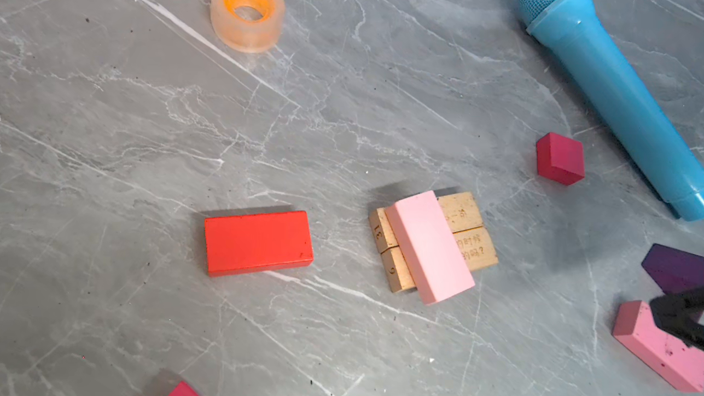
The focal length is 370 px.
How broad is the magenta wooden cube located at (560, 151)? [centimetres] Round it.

4

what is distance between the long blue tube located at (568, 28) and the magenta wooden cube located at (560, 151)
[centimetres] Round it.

11

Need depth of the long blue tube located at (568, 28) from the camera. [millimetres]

312

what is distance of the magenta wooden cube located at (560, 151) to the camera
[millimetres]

290

